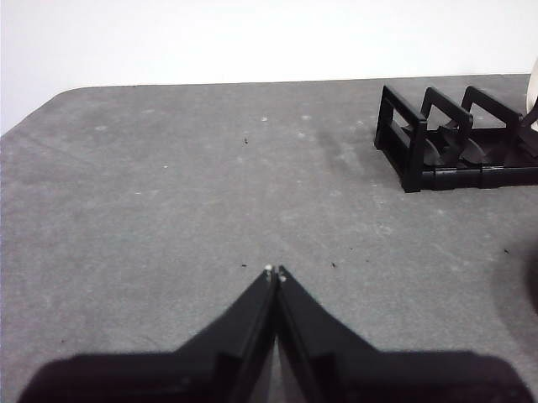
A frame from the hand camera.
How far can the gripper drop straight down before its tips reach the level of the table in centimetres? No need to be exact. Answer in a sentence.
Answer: The drop is 12 centimetres.
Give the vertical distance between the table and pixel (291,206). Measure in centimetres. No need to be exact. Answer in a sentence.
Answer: Its height is 0 centimetres.
